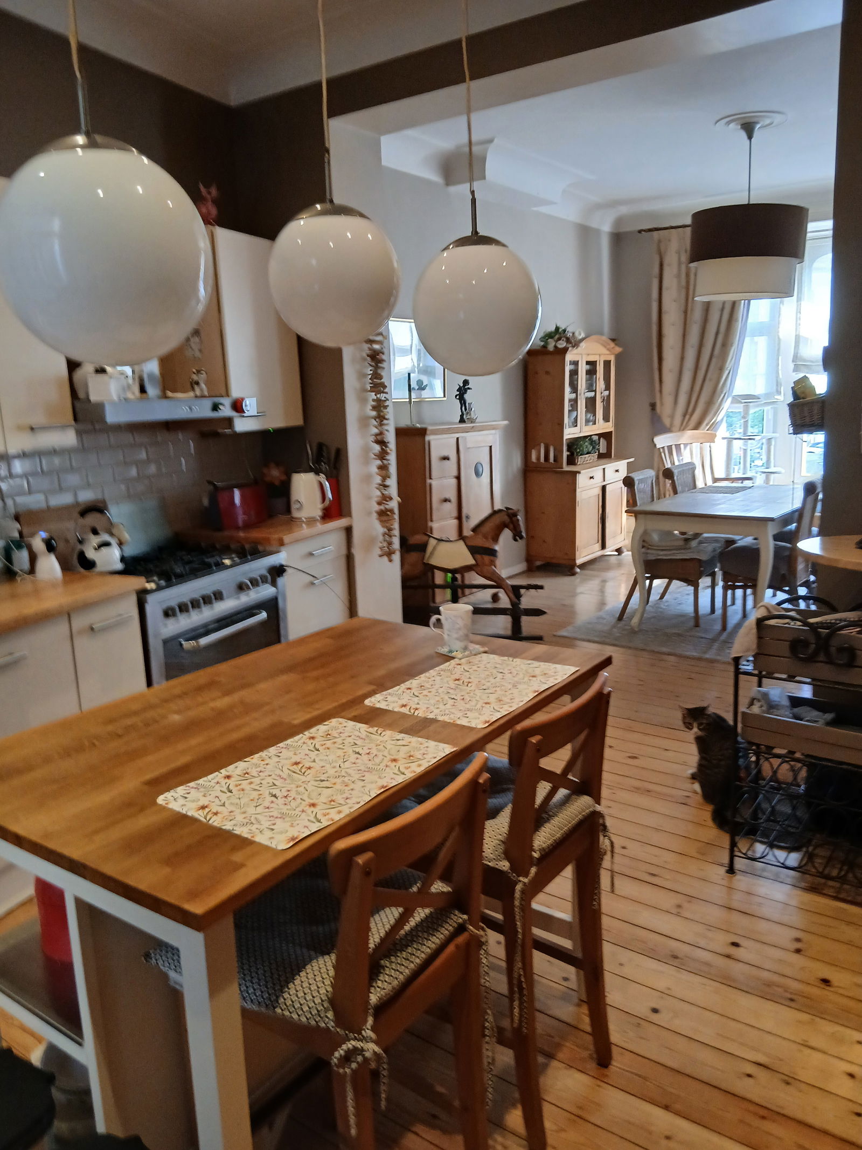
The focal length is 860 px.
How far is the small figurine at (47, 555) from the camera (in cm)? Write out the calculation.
Edge pixels: (41, 531), (49, 580)
Actual size: about 18.7 cm
Apparent size = sqrt((49 - 41)^2 + (580 - 531)^2) = 50 px
Distance = focal length * actual size / apparent size = 860 * 18.7 / 50 = 321.6 cm
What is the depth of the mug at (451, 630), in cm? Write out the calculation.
Edge pixels: (450, 602), (450, 654)
Actual size: about 13.0 cm
Apparent size = 654 - 602 = 52 px
Distance = focal length * actual size / apparent size = 860 * 13.0 / 52 = 215.0 cm
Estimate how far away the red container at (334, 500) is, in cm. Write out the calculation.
Edge pixels: (335, 476), (332, 519)
Actual size: about 22.9 cm
Apparent size = sqrt((335 - 332)^2 + (519 - 476)^2) = 43 px
Distance = focal length * actual size / apparent size = 860 * 22.9 / 43 = 458.0 cm
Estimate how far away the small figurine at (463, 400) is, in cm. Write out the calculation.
Edge pixels: (464, 378), (466, 423)
Actual size: about 31.7 cm
Apparent size = sqrt((466 - 464)^2 + (423 - 378)^2) = 45 px
Distance = focal length * actual size / apparent size = 860 * 31.7 / 45 = 605.8 cm
